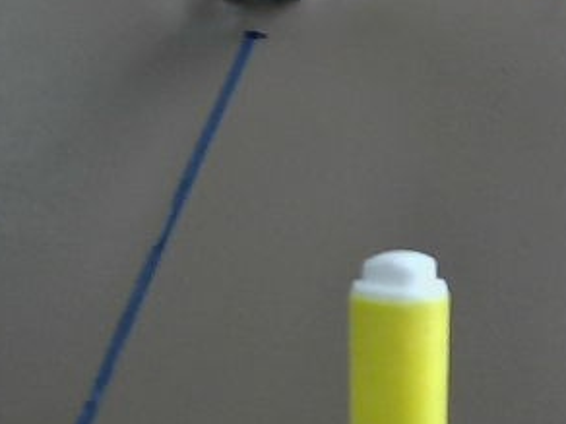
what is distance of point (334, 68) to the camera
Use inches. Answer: 24.0 inches
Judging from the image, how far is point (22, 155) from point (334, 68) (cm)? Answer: 23.3 centimetres
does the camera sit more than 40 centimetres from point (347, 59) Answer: yes
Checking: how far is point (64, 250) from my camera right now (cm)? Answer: 59.0 centimetres
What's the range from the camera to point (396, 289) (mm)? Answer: 127 millimetres
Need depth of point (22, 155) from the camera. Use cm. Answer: 65.1 centimetres
